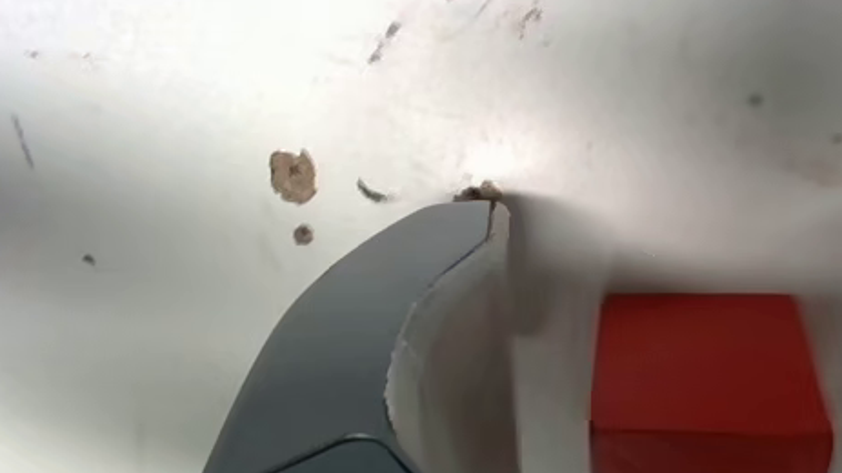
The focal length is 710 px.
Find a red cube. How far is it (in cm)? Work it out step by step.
Location: (708, 386)
Edge pixels: (591, 394), (822, 394)
Size in pixels = 822 − 591 = 231 px
Physical size ≈ 3.8 cm
Depth = focal length × physical size / size in pixels = 710 × 3.8 / 231 = 11.7 cm
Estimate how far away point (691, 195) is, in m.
0.137
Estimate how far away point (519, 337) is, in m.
0.165
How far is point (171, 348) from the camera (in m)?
0.187
